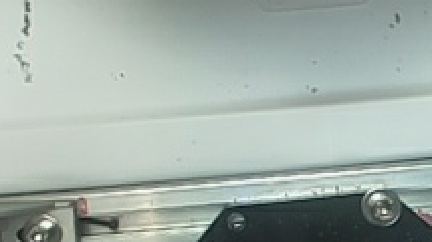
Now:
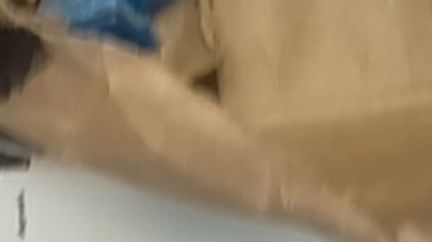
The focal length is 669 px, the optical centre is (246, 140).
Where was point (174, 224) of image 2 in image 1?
[168, 32]
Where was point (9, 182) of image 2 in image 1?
out of view
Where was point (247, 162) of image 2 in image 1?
out of view
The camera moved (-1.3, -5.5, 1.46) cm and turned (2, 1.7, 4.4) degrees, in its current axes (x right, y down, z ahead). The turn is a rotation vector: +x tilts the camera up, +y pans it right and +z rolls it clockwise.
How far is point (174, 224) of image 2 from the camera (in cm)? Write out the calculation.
In image 1: (168, 32)
Lens distortion: small
Without the rotation = (168, 32) rotated by (-2, -1.7, -4.4) degrees = (141, 62)
Parallax in y = 62 - 224 = -162 px
Pixels from centre = 62 - 140 = -78 px
Depth = (focal length · move down - pixels from centre · move ahead) / parallax = (669 · (-5.5) - (-78) · 1.46) / (-162) = (-3679.5 - (-113.88)) / (-162) = -3565.62 / (-162) = 22.0 cm
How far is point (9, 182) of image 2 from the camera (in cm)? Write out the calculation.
In image 1: out of view, so can't triangulate
Depth ≈ 21.8 cm
